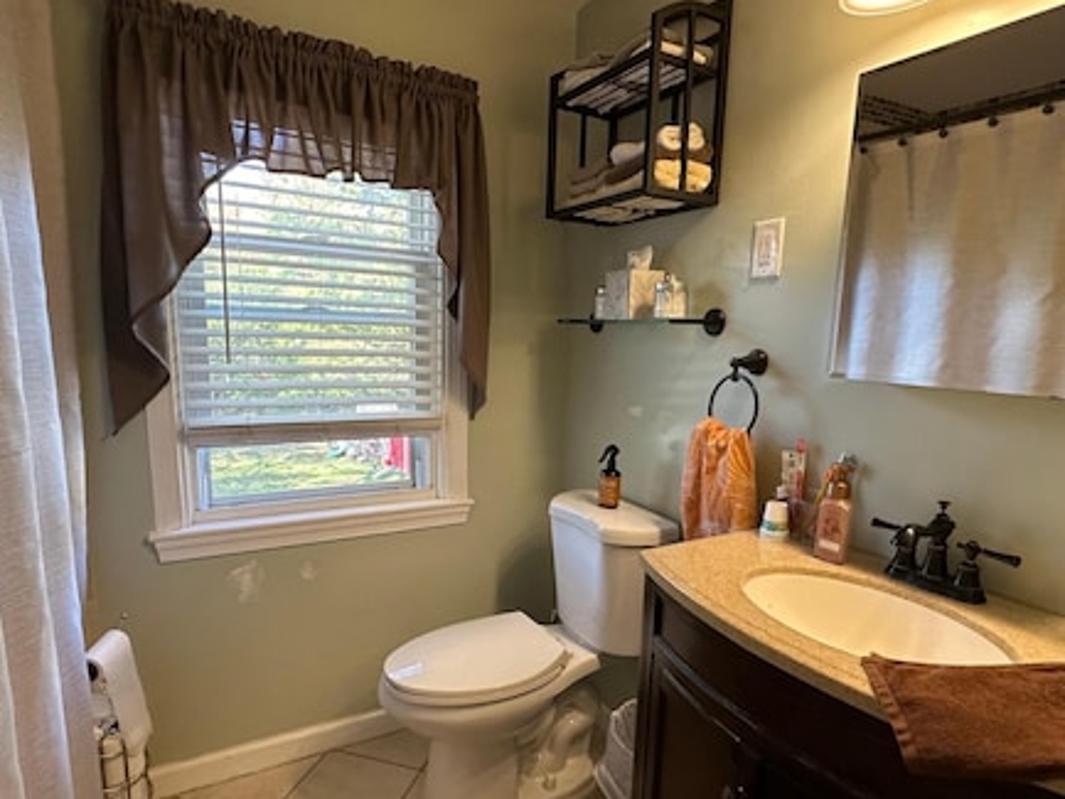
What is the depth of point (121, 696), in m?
1.458
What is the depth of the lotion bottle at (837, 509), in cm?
122.5
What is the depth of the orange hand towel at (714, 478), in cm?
147.6
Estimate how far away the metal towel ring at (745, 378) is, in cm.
148.8
